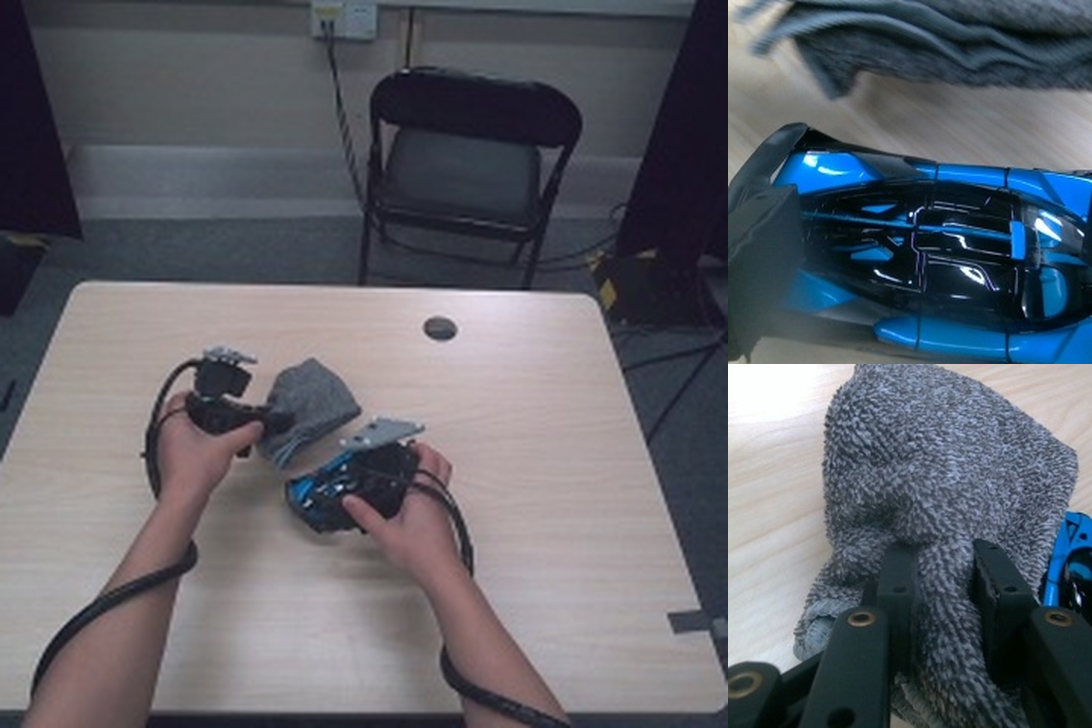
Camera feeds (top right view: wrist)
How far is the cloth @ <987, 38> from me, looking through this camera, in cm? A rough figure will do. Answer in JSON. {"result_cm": 11}
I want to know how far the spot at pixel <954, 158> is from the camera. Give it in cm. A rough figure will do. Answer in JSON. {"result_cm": 15}
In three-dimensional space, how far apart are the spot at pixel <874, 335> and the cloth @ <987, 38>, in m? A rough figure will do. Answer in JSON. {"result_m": 0.10}
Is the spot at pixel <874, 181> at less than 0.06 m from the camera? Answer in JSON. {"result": false}
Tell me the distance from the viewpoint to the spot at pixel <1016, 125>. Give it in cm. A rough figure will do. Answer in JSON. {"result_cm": 16}
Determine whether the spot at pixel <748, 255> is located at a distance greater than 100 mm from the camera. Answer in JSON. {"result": false}
